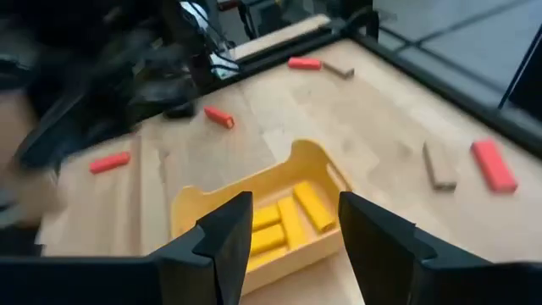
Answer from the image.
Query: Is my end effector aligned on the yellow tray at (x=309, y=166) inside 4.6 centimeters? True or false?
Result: False
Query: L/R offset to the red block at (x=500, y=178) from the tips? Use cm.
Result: Best guess: 26.5 centimeters to the right.
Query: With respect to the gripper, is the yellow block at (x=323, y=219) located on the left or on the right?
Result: Right.
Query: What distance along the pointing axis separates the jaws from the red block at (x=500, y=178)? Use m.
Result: I'd say 0.201 meters.
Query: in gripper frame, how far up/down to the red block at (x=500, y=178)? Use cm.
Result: In the end effector's frame, the vertical correction needed to align with the red block at (x=500, y=178) is 8.7 centimeters down.
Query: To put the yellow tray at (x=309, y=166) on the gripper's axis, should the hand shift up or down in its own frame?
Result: In the gripper frame, pointing straight at the yellow tray at (x=309, y=166) requires the gripper to move down.
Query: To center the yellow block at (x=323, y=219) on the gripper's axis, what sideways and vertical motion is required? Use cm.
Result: Shift 5.2 centimeters to the right and 14.1 centimeters down.
